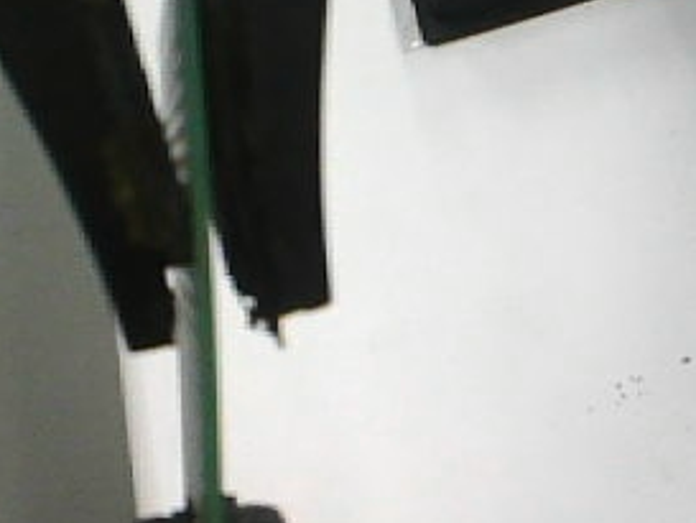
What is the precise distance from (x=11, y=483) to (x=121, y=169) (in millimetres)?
970

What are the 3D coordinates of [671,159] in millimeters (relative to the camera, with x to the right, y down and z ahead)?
(83, -27, 341)

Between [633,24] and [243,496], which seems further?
[633,24]

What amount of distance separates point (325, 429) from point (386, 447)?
1.6cm

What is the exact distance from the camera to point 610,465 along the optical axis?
304 mm

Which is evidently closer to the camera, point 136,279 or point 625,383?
point 136,279

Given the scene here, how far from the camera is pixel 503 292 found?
0.33 metres

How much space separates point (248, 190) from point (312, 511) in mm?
211

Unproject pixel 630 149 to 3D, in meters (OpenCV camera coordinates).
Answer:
(0.074, -0.030, 0.345)

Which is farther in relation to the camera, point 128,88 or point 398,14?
point 398,14

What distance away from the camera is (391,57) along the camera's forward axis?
374 mm

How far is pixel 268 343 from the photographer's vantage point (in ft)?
1.10

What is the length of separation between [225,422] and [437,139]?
0.328ft

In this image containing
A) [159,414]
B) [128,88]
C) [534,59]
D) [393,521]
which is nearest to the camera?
[128,88]

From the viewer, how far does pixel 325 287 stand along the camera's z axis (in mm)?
115

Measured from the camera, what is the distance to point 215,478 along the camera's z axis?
0.372ft

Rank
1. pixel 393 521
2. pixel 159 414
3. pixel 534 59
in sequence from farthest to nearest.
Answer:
pixel 534 59
pixel 159 414
pixel 393 521

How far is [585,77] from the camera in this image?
1.177 feet

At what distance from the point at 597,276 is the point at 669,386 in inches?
1.32

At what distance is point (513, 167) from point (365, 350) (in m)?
0.07

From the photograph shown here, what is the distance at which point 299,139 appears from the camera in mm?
109

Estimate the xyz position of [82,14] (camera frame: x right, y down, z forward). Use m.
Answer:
(-0.021, -0.020, 0.098)

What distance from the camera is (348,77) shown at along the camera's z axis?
14.70 inches
